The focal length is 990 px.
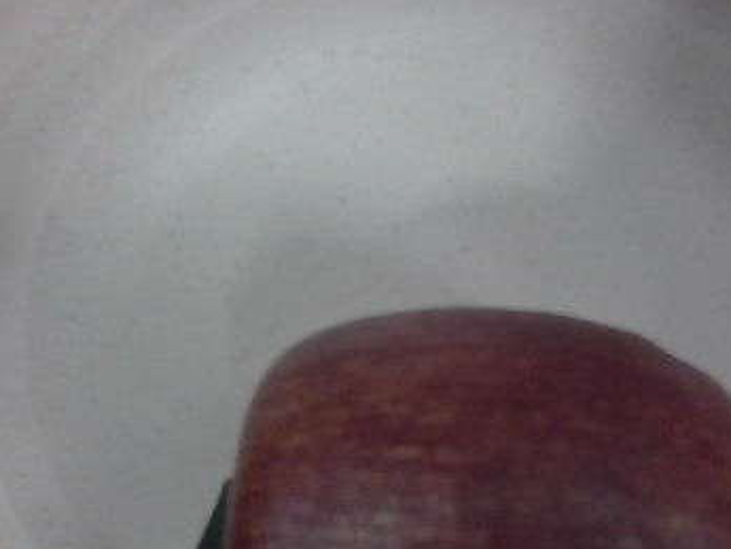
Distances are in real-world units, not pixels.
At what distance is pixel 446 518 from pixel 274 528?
19mm

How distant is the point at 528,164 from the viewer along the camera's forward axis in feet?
0.505

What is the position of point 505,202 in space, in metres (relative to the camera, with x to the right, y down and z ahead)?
(0.022, -0.011, 0.156)

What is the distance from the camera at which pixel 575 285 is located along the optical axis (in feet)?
0.528

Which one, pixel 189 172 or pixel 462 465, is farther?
pixel 189 172

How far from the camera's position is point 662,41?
0.144 meters

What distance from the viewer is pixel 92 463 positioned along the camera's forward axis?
0.175m

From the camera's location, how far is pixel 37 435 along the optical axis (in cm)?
17.2

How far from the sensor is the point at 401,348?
0.118m

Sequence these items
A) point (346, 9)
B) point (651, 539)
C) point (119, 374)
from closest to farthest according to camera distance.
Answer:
point (651, 539), point (346, 9), point (119, 374)

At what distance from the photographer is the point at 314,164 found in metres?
0.155

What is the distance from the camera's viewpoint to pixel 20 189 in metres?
0.152

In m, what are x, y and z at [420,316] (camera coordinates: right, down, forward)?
(0.007, 0.005, 0.126)

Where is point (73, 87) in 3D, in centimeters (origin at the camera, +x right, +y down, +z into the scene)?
(-4.2, -2.7, 14.5)

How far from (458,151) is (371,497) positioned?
0.216 feet

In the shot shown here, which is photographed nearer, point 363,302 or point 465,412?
point 465,412

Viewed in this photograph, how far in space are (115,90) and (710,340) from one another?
0.103 metres

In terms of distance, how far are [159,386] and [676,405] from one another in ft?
0.299

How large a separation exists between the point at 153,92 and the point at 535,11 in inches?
2.26

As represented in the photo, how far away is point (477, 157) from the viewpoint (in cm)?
15.4

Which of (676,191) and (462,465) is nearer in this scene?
(462,465)

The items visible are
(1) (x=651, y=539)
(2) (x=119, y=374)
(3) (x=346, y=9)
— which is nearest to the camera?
(1) (x=651, y=539)
